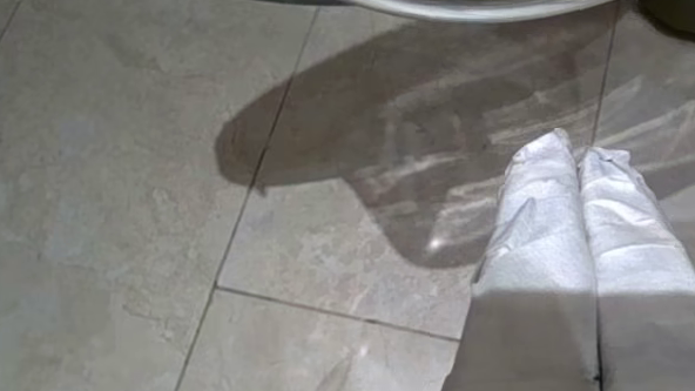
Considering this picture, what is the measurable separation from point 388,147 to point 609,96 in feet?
0.806

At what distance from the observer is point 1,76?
924mm

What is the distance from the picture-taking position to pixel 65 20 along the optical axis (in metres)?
0.942

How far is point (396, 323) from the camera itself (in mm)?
733

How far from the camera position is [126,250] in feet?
2.667

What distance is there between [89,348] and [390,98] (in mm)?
384

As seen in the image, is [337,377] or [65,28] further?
[65,28]

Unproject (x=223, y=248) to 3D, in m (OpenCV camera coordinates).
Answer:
(-0.118, 0.053, 0.796)

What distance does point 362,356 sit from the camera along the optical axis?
2.386ft

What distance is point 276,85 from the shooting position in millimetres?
863

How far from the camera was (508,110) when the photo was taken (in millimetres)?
802

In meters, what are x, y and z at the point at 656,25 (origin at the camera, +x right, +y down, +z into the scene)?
(0.347, -0.194, 0.811)

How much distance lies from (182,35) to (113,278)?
11.21 inches

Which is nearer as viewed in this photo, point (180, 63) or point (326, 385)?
point (326, 385)

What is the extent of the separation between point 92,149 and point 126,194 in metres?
0.069

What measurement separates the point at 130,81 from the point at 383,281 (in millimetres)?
366

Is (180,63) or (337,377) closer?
(337,377)

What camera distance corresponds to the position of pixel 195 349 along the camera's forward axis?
0.760 meters

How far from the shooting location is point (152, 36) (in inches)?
36.00

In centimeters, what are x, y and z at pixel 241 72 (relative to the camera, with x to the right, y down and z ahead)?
(-11.1, -13.5, 87.5)

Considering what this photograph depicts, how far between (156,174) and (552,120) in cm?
41.7
